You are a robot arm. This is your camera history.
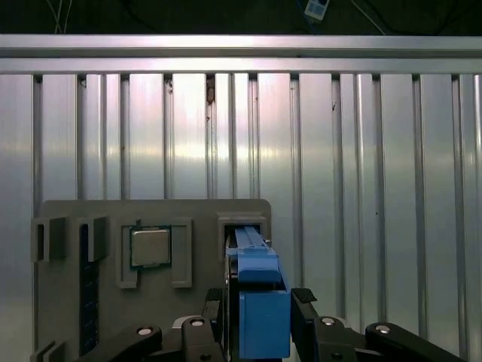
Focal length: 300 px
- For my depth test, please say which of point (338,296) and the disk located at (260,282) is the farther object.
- point (338,296)
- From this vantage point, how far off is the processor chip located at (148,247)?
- 25.7cm
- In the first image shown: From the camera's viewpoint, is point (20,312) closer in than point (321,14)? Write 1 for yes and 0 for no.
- 1
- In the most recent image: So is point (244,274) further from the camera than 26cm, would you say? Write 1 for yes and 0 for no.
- 0
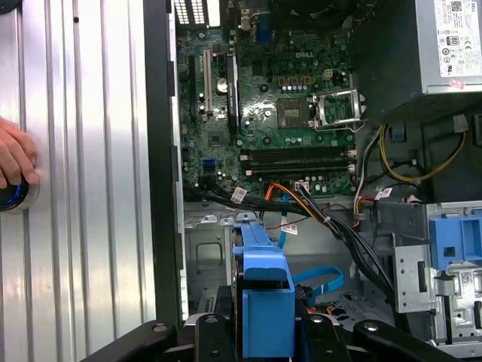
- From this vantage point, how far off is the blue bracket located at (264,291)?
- 11.9cm
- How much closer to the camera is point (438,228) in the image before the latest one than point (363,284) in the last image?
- 13.2cm
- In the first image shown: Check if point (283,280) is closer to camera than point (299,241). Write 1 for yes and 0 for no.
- 1
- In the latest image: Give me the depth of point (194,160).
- 41.4cm
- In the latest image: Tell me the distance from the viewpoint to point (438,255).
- 26.7cm
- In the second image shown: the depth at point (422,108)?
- 33.6cm
